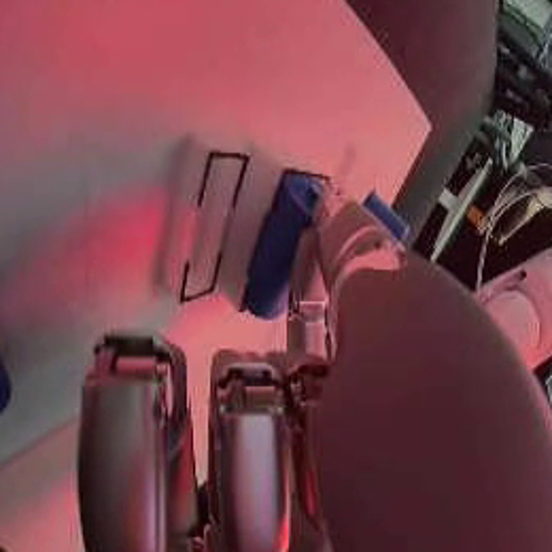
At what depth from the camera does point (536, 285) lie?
0.863 ft

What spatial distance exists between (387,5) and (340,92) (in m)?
0.049

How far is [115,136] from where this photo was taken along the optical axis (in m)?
0.081

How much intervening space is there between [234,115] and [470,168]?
1.682m

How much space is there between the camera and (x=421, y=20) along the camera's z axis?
14.9cm

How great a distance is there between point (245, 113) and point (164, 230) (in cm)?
4.8

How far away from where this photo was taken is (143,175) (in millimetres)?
94

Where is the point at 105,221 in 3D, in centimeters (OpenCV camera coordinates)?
(-5.9, -1.6, 9.2)

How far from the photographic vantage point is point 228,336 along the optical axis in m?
0.190

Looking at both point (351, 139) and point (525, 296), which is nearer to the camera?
point (351, 139)

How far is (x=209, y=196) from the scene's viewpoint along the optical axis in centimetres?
10.7

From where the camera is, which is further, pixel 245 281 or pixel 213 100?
pixel 245 281

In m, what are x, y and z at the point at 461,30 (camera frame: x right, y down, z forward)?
(0.155, -0.191, 0.192)

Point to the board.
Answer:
[83, 132]

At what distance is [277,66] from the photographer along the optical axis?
0.352 ft

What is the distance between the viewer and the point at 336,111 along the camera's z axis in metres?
0.148

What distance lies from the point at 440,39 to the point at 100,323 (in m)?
0.269

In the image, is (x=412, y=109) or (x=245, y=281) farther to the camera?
(x=412, y=109)
